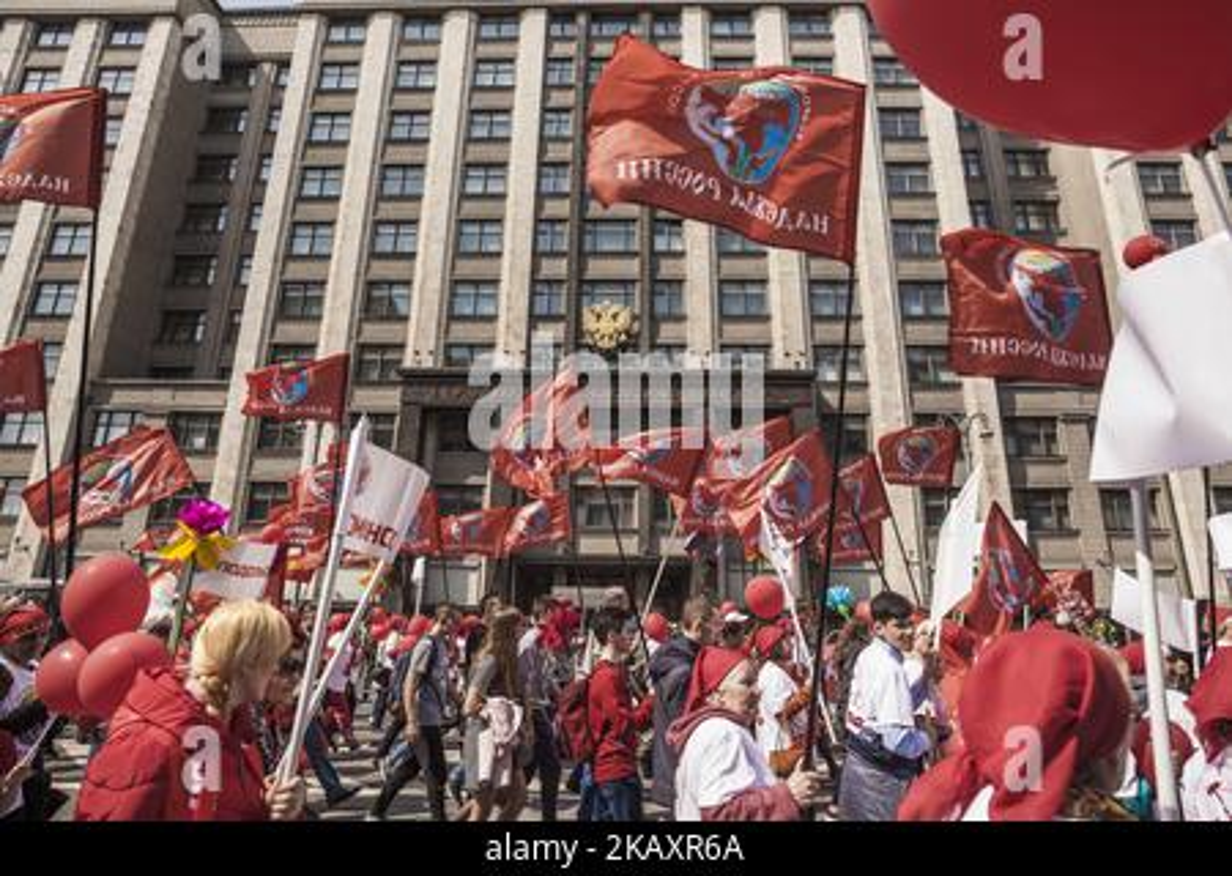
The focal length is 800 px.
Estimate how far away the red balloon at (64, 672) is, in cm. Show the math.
Edge pixels: (68, 639), (59, 714)
Physical size ≈ 36.5 cm
Size in the image = √((68 − 59)² + (714 − 639)²) = 76 px
Depth = focal length × physical size / size in the image = 800 × 36.5 / 76 = 384.2 cm
